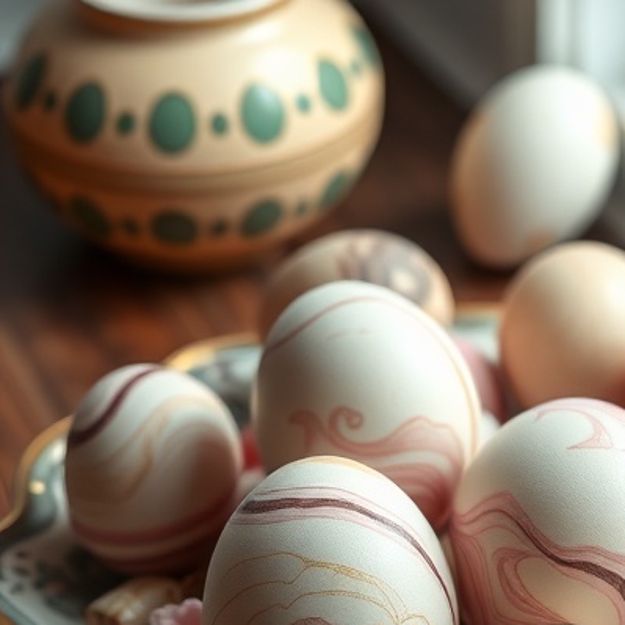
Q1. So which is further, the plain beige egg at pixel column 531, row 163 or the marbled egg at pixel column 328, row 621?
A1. the plain beige egg

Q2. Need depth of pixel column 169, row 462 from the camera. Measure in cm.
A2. 56.8 cm

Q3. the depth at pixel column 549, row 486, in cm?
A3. 52.9 cm

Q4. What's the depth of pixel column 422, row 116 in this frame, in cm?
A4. 80.9 cm

